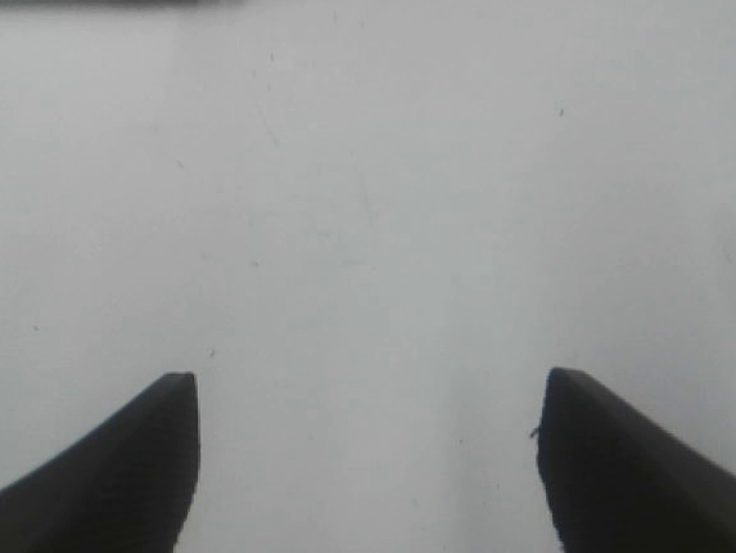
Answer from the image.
As for point <665, 45> and point <439, 506>, the farther away is point <665, 45>.
The camera sees point <644, 467> at a depth of eighty-five millimetres.
Point <546, 476> sits one hundred twenty millimetres from the camera.
The straight-line distance between point <665, 45> and point <546, 476> is three hundred seventy-four millimetres.
The distance from the camera to point <648, 360> comes out to three hundred thirty-five millimetres.
